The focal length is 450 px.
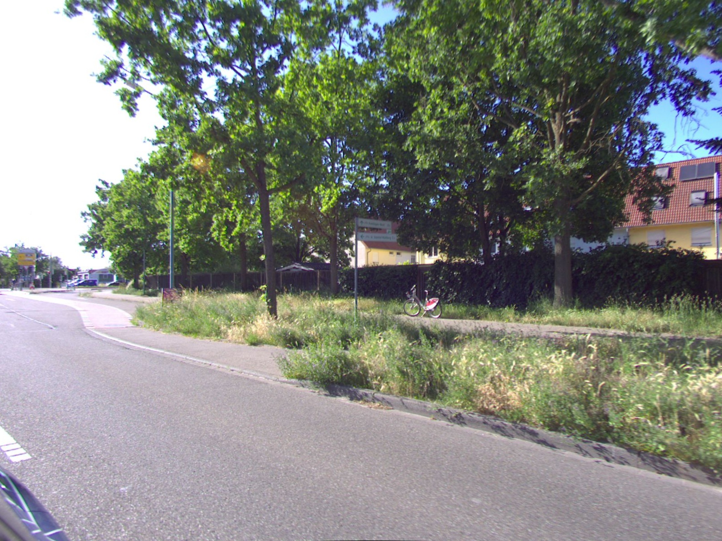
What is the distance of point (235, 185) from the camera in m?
13.7

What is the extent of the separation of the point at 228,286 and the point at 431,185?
2554cm

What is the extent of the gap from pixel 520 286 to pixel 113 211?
36.5m

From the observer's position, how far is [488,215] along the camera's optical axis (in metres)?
21.6

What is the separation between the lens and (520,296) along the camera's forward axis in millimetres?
18790

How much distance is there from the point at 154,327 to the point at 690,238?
3497 cm

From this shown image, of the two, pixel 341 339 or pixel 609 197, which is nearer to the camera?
pixel 341 339

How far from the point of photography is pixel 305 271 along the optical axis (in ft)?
100

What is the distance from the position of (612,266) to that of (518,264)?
12.5ft

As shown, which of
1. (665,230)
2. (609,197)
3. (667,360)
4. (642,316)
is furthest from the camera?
(665,230)

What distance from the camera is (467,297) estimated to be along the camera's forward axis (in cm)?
2092

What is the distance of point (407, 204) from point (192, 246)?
1884cm

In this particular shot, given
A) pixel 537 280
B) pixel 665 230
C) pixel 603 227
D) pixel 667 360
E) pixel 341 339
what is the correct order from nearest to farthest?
pixel 667 360, pixel 341 339, pixel 603 227, pixel 537 280, pixel 665 230

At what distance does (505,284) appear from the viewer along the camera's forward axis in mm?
19019

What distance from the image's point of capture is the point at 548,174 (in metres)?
11.3

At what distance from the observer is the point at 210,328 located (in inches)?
484

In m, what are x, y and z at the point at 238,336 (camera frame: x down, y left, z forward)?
(1.61, 3.06, 11.36)

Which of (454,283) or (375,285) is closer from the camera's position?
(454,283)

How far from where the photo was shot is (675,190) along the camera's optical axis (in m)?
14.3

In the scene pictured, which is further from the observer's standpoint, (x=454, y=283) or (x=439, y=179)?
(x=454, y=283)

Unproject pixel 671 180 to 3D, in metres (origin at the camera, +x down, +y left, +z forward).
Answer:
(-2.83, -10.03, 14.23)

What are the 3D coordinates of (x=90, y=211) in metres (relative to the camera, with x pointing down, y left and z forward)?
(-5.88, 27.73, 46.92)

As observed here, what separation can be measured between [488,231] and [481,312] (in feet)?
17.0
